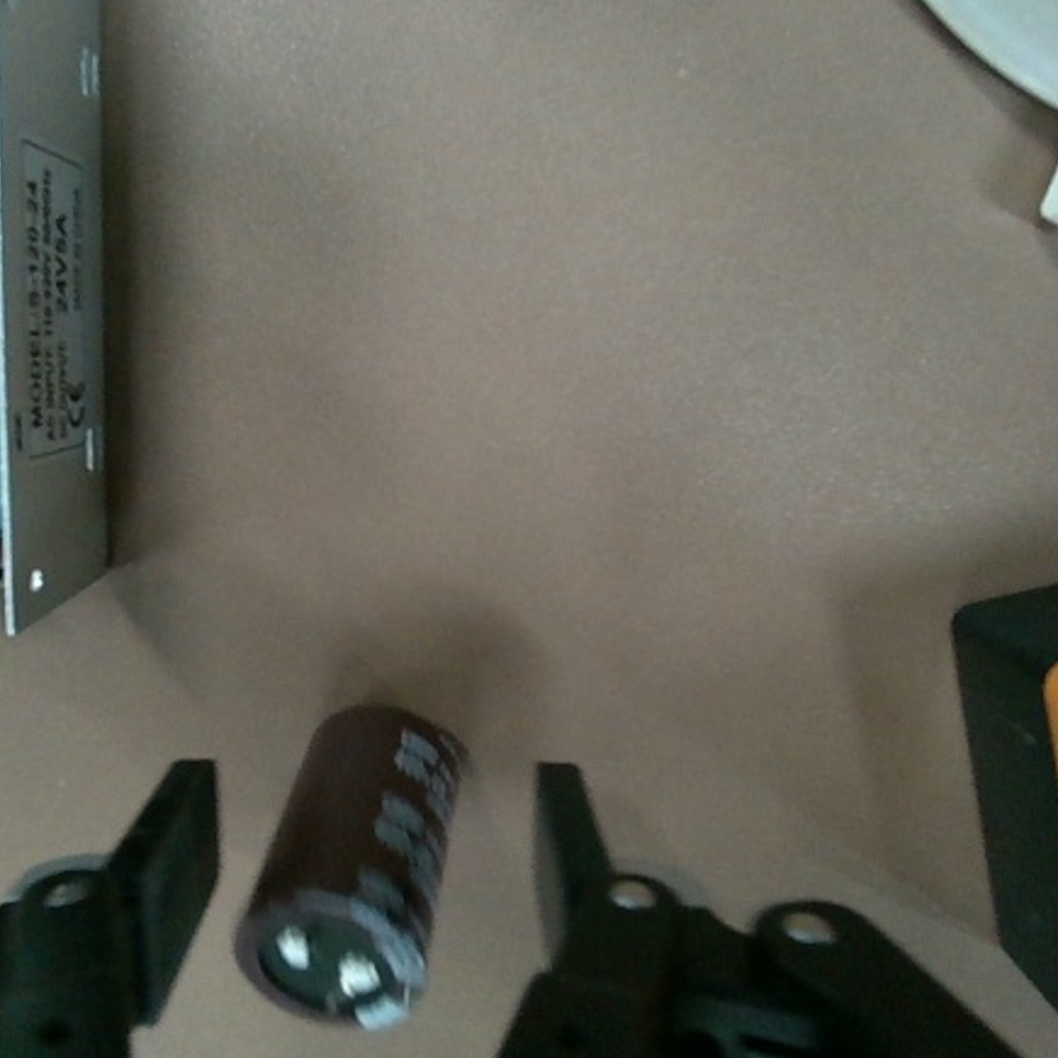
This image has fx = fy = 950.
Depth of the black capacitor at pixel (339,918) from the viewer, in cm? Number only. 12.4
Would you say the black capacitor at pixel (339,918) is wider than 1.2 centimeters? yes
